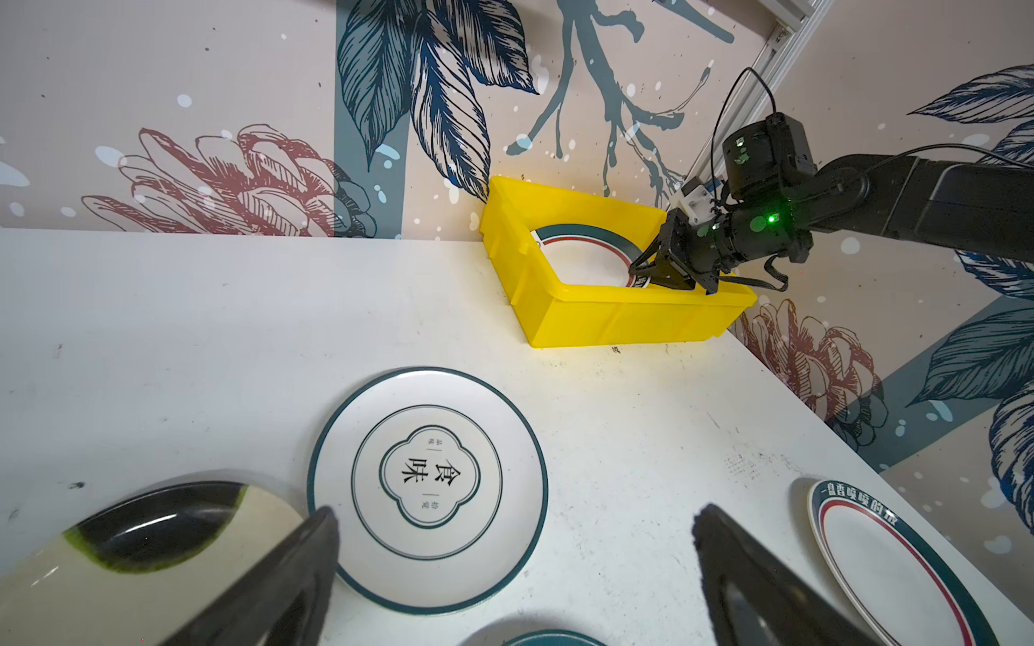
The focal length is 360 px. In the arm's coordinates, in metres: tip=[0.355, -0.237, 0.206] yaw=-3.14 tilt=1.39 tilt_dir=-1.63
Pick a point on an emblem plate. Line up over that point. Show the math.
Emblem plate: pixel (428, 486)
Going straight down, the gripper lands: below the picture
Offset right in the picture ≈ -0.004 m
Offset up in the picture ≈ 0.106 m
Picture right, in the arm's axes = (cos(yaw), sin(yaw)) = (cos(-3.14), sin(-3.14)) = (-1.000, -0.002)
Picture up, in the arm's axes = (-sin(yaw), cos(yaw)) = (0.002, -1.000)
Move = offset right × picture right + offset up × picture up = -0.004 × (-1.000, -0.002) + 0.106 × (0.002, -1.000) = (0.004, -0.106) m
New position = tip + move = (0.355, -0.237) + (0.004, -0.106) = (0.359, -0.343) m
Distance to move = √(0.004² + (-0.106)²) = 0.106 m
Lined up already (within 0.02 m)? 0.106 ≥ 0.02, so no
